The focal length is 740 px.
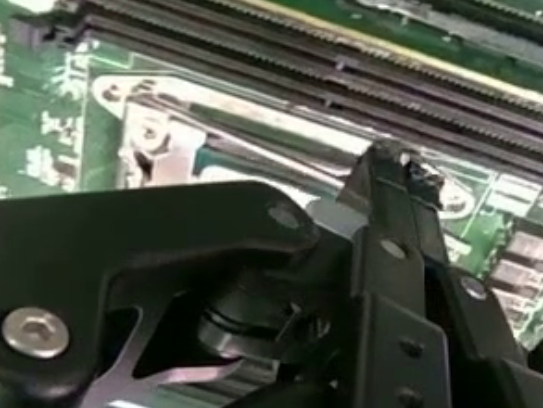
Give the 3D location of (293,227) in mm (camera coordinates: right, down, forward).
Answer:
(4, 4, 111)

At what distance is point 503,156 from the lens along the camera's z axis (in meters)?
0.177

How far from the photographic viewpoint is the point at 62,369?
0.071 m

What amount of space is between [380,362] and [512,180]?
11.7 centimetres

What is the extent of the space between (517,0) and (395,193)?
5.5 cm

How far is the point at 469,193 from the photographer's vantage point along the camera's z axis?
19.1 centimetres

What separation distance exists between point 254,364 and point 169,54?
0.310 feet

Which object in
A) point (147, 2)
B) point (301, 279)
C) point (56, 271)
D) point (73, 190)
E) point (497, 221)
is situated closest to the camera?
point (56, 271)

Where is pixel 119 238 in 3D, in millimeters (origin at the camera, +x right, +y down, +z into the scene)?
(-18, 4, 92)

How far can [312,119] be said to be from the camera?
0.613 feet

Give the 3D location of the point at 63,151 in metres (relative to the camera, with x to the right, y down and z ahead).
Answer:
(-0.057, -0.014, 0.209)

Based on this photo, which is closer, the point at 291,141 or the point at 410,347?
the point at 410,347

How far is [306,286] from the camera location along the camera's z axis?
0.109 m

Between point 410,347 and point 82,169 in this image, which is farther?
point 82,169

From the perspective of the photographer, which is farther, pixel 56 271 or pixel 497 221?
pixel 497 221

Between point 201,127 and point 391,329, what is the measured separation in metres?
0.109

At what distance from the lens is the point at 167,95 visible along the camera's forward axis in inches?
7.50

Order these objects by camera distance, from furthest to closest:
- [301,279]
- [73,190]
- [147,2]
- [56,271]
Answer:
[73,190] > [147,2] > [301,279] > [56,271]

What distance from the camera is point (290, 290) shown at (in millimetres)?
108

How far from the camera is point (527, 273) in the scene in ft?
0.636

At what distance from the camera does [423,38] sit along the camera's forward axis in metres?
0.143

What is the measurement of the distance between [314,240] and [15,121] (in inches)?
4.89

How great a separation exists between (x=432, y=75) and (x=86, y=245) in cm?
11.0
